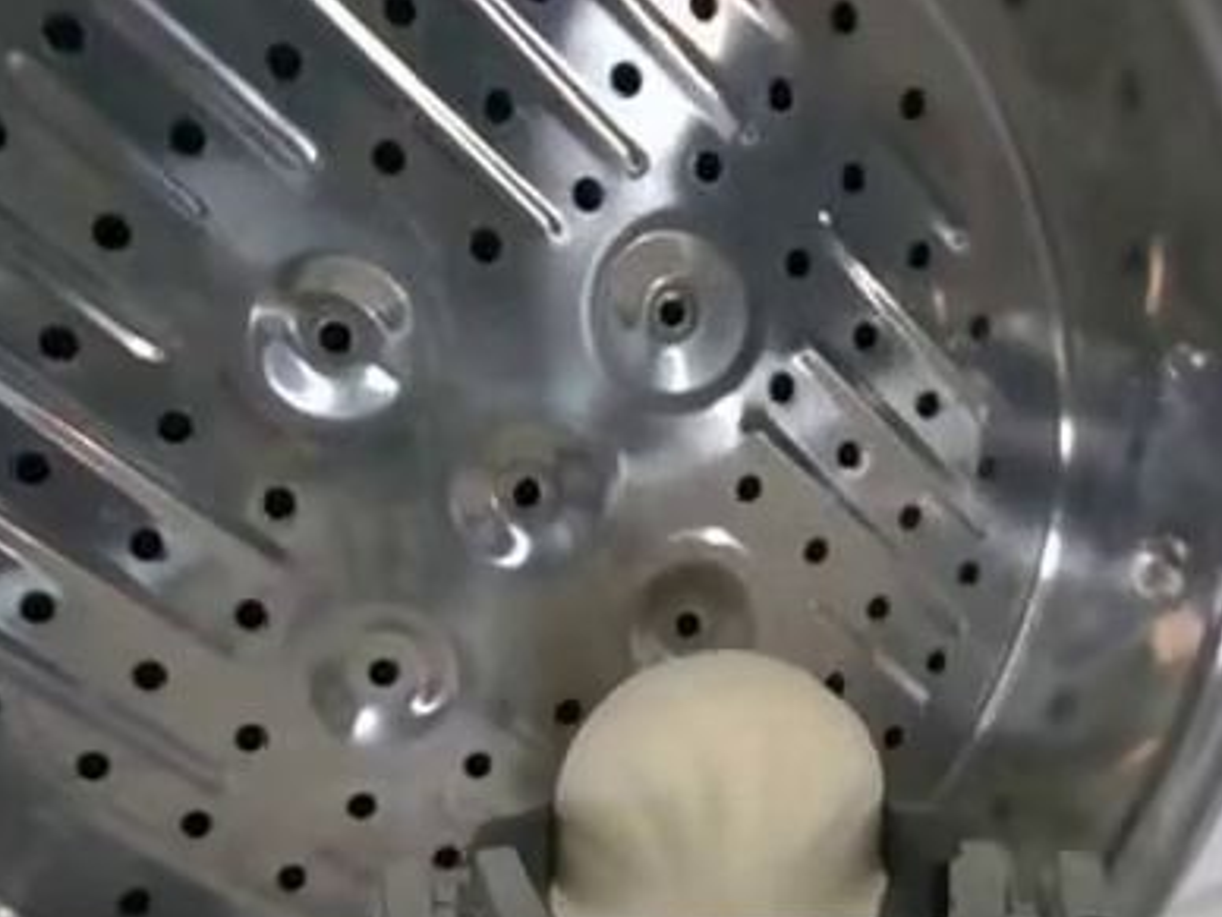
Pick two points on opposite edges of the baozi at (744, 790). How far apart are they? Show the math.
Actual size ~ 7.1 cm
Opposite edges: (556, 795), (883, 787)
Apparent size = sqrt((883 - 556)**2 + (795 - 787)**2) = 327 px
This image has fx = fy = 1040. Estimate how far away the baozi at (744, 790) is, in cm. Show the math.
Distance = focal length * actual size / apparent size = 1040 * 7.1 / 327 = 22.6 cm
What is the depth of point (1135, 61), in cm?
20.1
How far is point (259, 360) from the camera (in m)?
0.208
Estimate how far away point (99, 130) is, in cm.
18.9
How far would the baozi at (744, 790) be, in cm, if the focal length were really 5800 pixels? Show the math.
Distance = focal length * actual size / apparent size = 5800 * 7.1 / 327 = 125.9 cm
